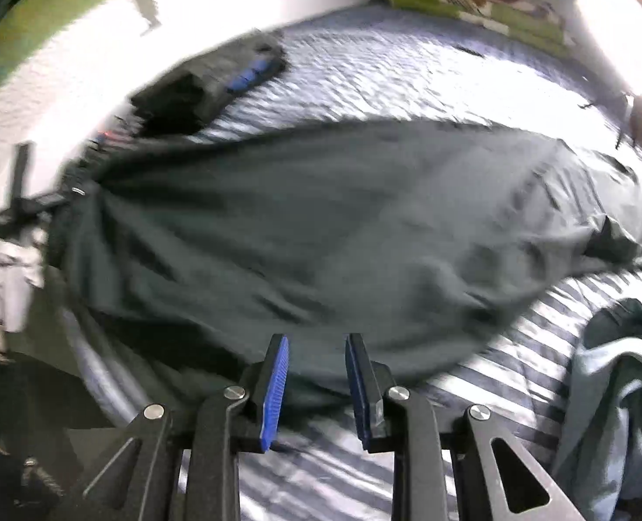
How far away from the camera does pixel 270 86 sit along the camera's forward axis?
1.351 ft

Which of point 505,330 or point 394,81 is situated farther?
point 394,81

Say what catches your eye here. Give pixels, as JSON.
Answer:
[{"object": "light blue garment", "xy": [612, 385]}]

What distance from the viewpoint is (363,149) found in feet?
0.902

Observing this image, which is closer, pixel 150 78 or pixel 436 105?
pixel 436 105

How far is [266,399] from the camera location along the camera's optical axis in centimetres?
7.3

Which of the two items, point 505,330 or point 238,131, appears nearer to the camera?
point 505,330

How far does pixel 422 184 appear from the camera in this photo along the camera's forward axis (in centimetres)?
24.4

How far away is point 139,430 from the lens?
0.168 ft

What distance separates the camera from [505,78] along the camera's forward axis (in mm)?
369

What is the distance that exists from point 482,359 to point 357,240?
5.32 inches

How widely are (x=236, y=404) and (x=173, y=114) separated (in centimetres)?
42.2

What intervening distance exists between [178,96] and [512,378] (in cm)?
49.3

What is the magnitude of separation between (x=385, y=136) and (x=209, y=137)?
0.256 m

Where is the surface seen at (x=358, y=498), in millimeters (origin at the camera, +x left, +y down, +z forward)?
(-26, 155, 123)

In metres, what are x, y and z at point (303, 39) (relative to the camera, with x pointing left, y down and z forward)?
(0.045, -0.632, 0.572)

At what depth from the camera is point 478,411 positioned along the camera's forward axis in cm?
6.2

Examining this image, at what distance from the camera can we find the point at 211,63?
283 millimetres
